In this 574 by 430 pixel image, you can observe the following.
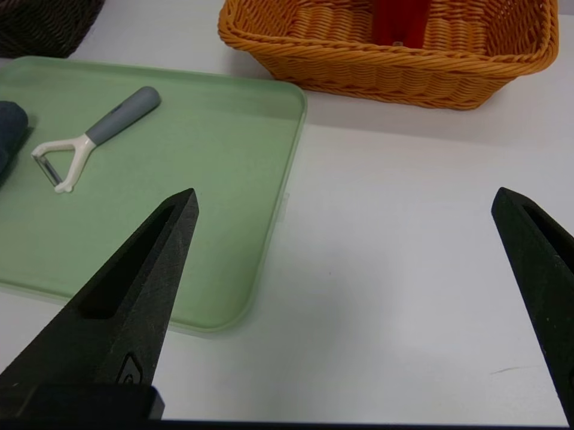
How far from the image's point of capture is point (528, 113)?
0.38m

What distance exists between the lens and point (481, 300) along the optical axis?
298 mm

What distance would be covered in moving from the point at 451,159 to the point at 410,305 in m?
0.15

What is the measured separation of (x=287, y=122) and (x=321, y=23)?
14.9cm

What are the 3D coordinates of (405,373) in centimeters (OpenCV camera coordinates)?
(8.8, 11.8, 28.2)

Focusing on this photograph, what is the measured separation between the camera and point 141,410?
0.06m

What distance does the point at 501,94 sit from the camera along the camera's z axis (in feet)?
1.29

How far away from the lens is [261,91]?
1.407 feet

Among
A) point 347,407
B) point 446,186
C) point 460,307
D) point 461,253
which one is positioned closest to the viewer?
point 347,407

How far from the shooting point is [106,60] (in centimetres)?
49.3

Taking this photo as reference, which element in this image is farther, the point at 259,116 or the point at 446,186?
the point at 259,116

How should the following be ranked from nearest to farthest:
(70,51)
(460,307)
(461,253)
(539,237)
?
(539,237), (460,307), (461,253), (70,51)

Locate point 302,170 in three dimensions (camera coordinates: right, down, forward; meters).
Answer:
(0.015, -0.043, 0.379)

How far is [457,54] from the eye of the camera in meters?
0.31

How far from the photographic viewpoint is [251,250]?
1.127 ft

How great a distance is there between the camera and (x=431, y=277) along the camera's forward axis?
0.31 metres

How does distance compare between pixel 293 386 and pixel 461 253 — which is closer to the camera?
pixel 293 386

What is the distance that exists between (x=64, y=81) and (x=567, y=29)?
594 mm

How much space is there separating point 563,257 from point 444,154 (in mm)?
303

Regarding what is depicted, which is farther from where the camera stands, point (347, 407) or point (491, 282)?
point (491, 282)

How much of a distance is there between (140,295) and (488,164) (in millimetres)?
358

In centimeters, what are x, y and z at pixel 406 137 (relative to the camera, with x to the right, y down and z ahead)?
(12.0, -7.8, 38.2)

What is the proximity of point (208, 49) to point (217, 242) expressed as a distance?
262 millimetres
